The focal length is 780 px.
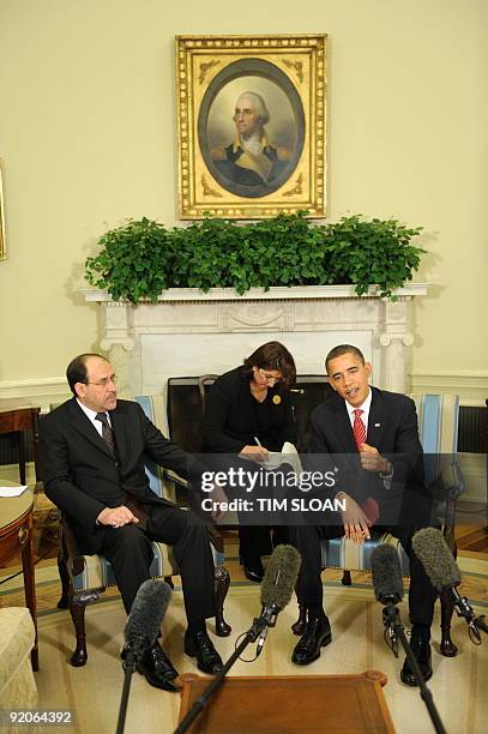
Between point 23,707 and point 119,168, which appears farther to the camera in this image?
point 119,168

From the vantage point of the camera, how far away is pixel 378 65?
6082 millimetres

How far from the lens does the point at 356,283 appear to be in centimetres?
565

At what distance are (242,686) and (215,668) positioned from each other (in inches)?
37.5

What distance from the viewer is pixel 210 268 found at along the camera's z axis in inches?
217

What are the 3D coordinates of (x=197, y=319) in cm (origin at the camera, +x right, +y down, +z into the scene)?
(-35, -36, 589)

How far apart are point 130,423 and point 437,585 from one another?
2085 millimetres

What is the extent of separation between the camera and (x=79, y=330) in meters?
6.28

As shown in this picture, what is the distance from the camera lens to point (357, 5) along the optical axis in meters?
6.02

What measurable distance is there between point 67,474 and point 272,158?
3487 mm

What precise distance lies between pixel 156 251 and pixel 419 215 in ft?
7.09

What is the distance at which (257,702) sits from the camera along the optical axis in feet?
7.67

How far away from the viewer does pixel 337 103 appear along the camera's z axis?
613cm

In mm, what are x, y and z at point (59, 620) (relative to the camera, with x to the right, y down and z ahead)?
(-932, 1280, 3947)

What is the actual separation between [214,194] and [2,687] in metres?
4.46

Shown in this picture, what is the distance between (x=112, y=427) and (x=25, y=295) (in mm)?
2765

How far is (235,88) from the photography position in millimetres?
6105

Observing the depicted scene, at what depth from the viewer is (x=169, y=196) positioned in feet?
20.4

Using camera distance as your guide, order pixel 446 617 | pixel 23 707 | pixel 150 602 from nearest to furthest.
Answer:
pixel 150 602 < pixel 23 707 < pixel 446 617

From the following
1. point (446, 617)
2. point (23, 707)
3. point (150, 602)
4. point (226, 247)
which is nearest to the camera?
point (150, 602)

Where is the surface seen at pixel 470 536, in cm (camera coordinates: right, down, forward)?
(151, 113, 520)

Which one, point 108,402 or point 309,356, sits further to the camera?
point 309,356

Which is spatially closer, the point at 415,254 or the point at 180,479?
the point at 180,479
